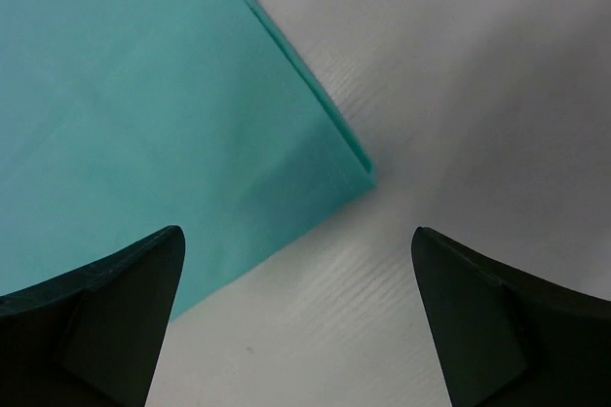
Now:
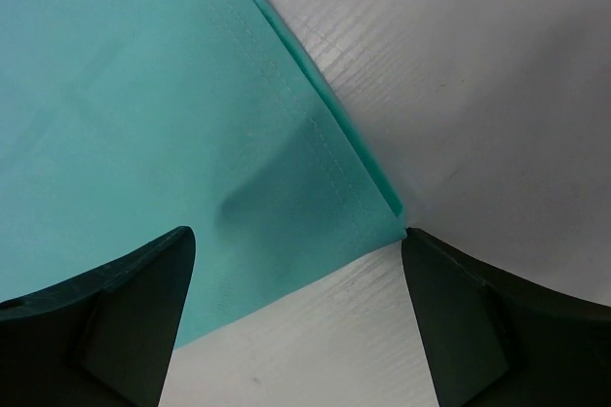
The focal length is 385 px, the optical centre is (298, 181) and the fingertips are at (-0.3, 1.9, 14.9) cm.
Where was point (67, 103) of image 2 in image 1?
[83, 95]
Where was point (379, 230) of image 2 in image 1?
[354, 185]
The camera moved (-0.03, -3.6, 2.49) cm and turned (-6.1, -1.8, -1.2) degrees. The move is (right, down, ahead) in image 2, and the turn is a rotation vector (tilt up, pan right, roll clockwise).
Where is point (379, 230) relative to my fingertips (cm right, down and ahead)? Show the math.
Same point in image 1: (354, 185)
Lens distortion: small
Corrected for the turn = (354, 185) rotated by (6.1, 1.8, 1.2) degrees = (367, 145)
Shift in y = 145 - 230 = -85 px
Pixels from centre = 145 - 181 = -36 px
Depth = (focal length × move down - pixels from centre × move ahead) / shift = (385 × (-3.6) - (-36) × 2.49) / (-85) = (-1386 - (-89.64)) / (-85) = -1296.36 / (-85) = 15.3 cm
Right of the camera = (x - centre x) × depth / focal length = (379 - 298) × 15.3 / 385 = 3.2 cm
Down from the camera = (y - centre y) × depth / focal length = (230 - 181) × 15.3 / 385 = 1.9 cm
From the fingertips = (right, down, depth) - fingertips = (3.2, 1.9, 15.3) - (-0.3, 1.9, 14.9) = (3.5, 0.0, 0.4) cm
Between the fingers? maybe
